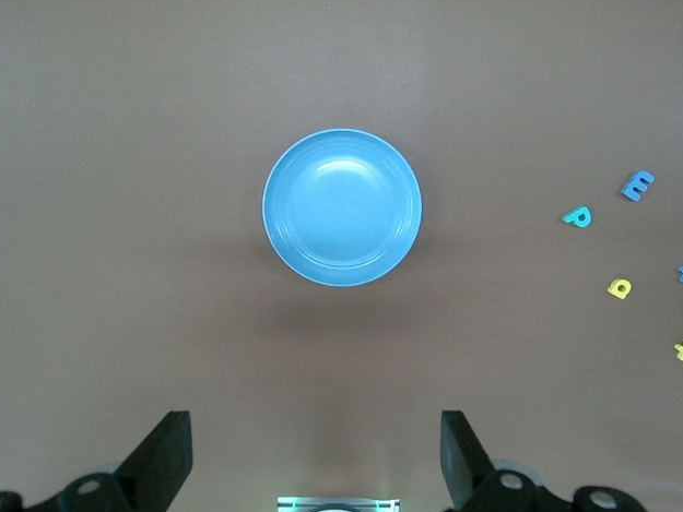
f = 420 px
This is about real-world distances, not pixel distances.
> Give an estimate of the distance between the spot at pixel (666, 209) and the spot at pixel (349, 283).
The distance from the spot at pixel (666, 209) to the spot at pixel (349, 283) is 43.1 centimetres.
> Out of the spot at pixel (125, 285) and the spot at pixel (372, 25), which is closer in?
Between the spot at pixel (372, 25) and the spot at pixel (125, 285), the nearer to the camera turns out to be the spot at pixel (372, 25).
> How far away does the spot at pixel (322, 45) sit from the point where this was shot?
The picture puts the spot at pixel (322, 45) at a depth of 50.5 centimetres.
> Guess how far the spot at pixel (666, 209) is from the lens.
In camera coordinates, the spot at pixel (666, 209) has a depth of 55.3 centimetres.
